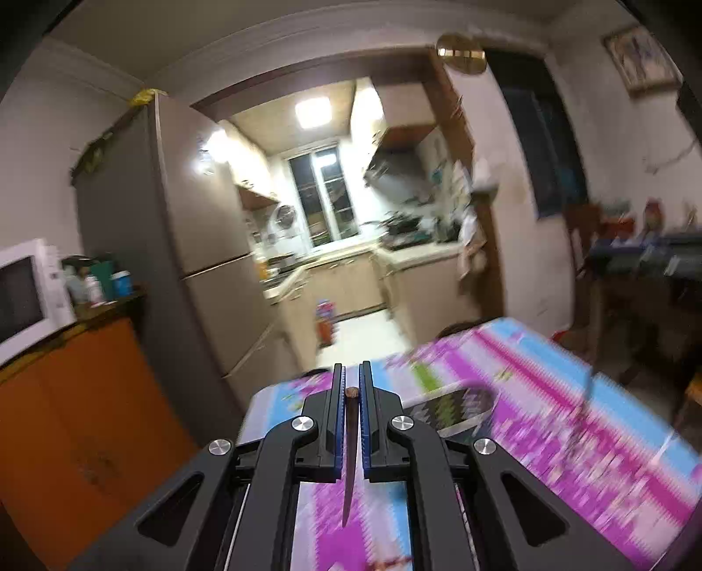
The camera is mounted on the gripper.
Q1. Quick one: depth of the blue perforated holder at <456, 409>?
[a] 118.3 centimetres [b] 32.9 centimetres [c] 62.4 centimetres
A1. b

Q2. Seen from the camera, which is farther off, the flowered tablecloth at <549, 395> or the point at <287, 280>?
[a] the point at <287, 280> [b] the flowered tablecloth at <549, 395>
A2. a

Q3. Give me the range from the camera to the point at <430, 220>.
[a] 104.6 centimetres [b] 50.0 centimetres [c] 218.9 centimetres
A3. c

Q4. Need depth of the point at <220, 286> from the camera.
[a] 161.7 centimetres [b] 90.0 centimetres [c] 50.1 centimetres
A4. b

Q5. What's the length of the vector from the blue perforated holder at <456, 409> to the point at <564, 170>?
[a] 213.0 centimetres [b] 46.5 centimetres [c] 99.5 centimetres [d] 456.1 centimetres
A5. a

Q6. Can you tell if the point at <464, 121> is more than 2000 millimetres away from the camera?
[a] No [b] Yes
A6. a

